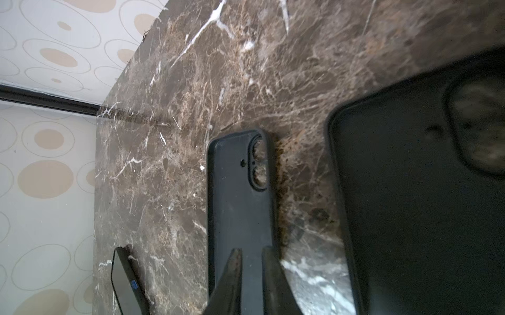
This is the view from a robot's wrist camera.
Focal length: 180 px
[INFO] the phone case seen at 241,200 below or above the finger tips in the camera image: above
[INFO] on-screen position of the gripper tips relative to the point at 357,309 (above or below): above
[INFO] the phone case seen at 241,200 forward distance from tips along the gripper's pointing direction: 54 millimetres
